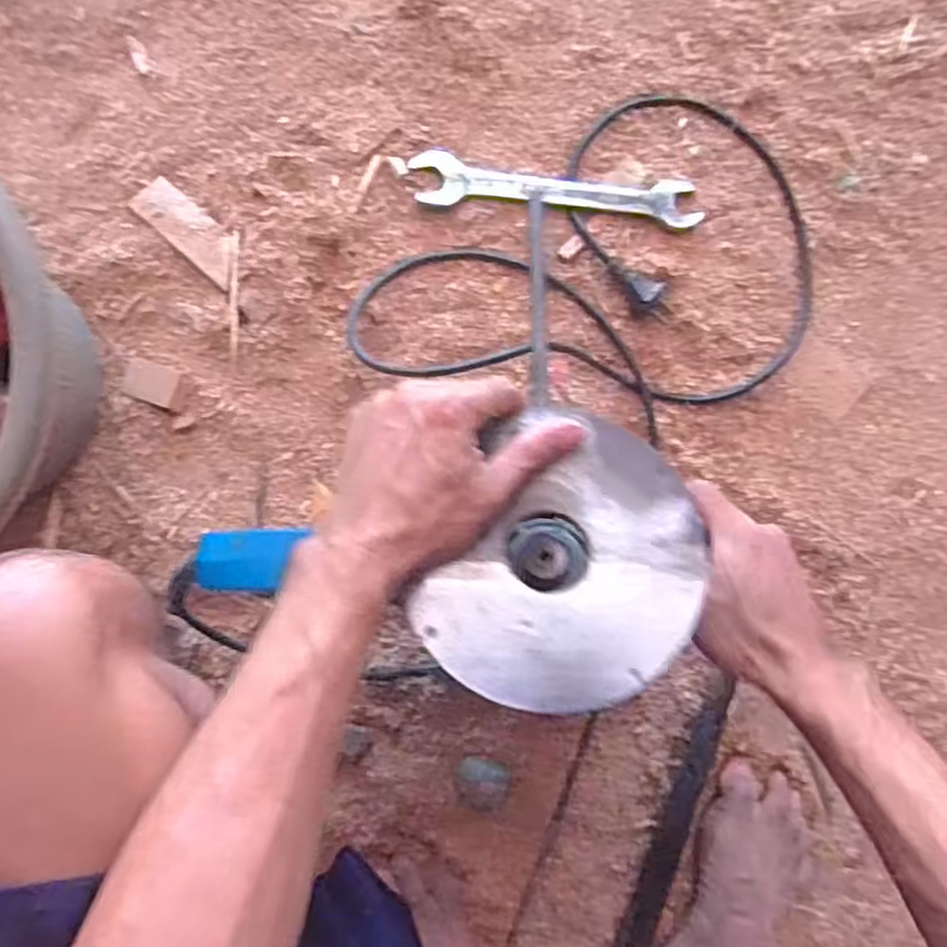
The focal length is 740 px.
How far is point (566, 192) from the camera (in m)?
0.60
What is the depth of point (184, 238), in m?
0.58
